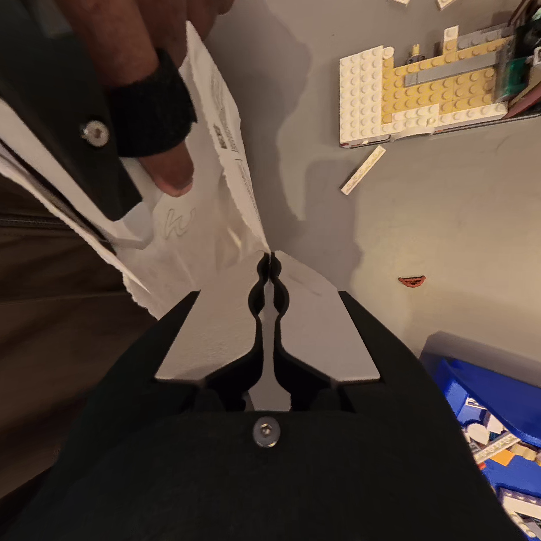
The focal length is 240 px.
Quick one: depth of the surface at (419, 141)? Use centimeters. Leave out the unit.
20.0
Guess how far the surface at (533, 232) is from the lens. Use centimeters. Leave out the unit.
18.3
What distance is there between the surface at (533, 232) and the surface at (419, 141)? Use centimeters. Leave out the unit.
11.4
Find which of the surface at (3, 211) and the surface at (283, 407) lies farther from the camera.
surface at (283, 407)
which is deeper the surface at (433, 349) or the surface at (316, 280)
surface at (433, 349)
Please tell me the depth of the surface at (359, 23) as seen from the camera. Use centimeters. Leave out the unit.
20.1
